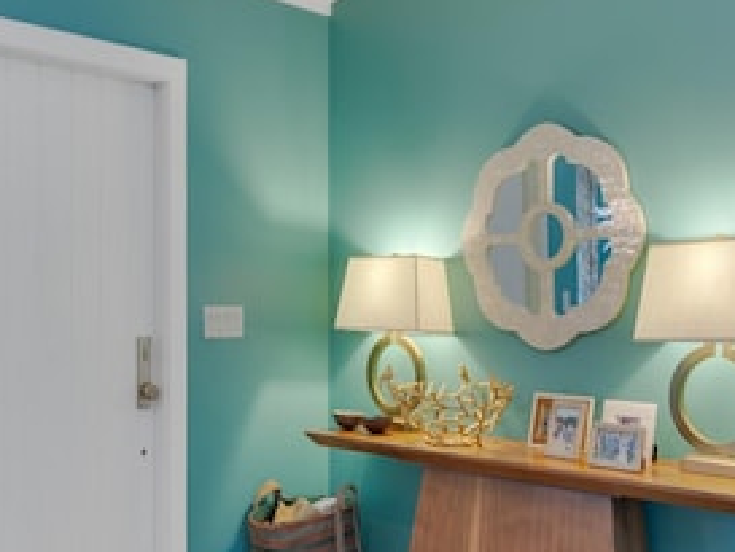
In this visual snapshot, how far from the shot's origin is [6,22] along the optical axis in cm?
281

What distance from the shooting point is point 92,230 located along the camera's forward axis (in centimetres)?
310

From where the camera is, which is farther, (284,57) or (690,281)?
(284,57)

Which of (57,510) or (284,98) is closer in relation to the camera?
(57,510)

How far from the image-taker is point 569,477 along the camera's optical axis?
8.64 ft

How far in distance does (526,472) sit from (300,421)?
1282 millimetres

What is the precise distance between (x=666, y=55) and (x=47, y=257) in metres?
2.14

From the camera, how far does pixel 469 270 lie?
335 cm

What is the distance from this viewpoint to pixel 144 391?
323 cm

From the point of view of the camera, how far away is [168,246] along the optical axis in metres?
3.26

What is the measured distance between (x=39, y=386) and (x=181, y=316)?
59 cm

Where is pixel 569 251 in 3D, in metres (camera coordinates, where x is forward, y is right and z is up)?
(3.07, 0.67, 0.08)

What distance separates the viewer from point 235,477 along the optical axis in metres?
3.47

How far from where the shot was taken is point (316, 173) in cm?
384

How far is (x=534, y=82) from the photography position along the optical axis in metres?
3.24

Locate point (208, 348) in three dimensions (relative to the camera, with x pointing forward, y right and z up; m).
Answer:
(3.39, -0.63, -0.29)

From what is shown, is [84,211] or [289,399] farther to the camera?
[289,399]

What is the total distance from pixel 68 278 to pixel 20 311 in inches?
8.5

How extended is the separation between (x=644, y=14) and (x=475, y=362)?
4.36ft

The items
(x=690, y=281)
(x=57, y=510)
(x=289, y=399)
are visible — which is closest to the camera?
(x=690, y=281)

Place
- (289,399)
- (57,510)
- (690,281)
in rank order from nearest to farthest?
1. (690,281)
2. (57,510)
3. (289,399)

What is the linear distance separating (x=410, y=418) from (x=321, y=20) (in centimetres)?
179

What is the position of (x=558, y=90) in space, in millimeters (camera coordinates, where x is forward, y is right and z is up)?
(3179, 654, 642)
